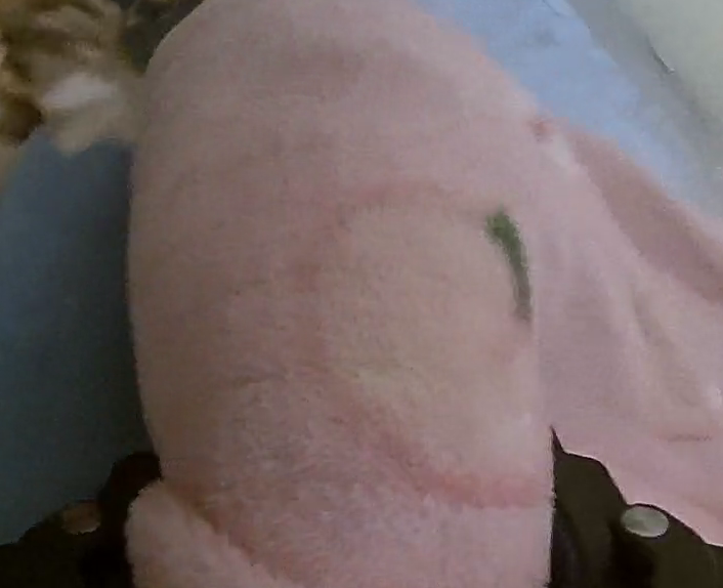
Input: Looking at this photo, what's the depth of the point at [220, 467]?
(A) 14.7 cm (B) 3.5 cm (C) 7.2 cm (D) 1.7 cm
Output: (C)
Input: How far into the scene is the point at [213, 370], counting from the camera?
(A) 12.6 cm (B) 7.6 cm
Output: (B)
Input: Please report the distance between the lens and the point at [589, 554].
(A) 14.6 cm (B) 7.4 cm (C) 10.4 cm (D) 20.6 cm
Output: (B)
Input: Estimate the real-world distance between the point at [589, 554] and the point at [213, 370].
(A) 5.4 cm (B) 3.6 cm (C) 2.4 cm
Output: (A)
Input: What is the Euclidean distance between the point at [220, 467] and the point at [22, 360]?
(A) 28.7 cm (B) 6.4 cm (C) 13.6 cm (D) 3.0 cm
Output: (B)
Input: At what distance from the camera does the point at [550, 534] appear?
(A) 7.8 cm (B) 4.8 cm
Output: (A)
